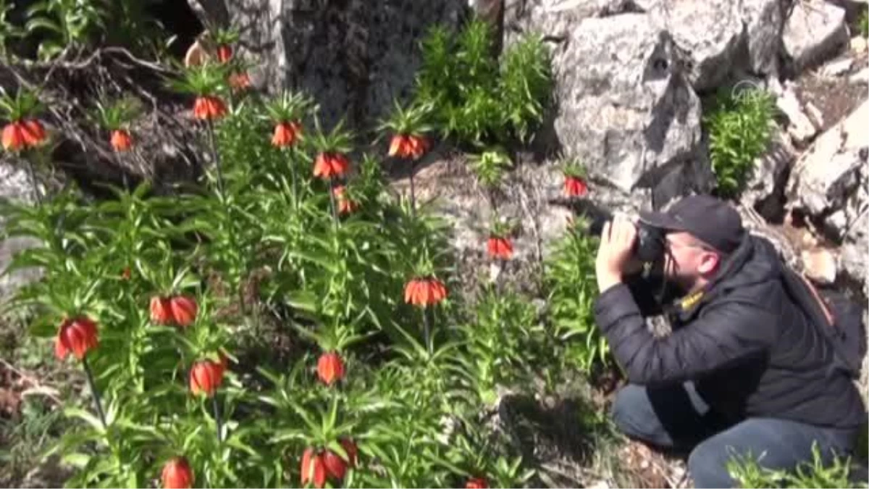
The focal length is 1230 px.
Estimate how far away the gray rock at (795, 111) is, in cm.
687.5
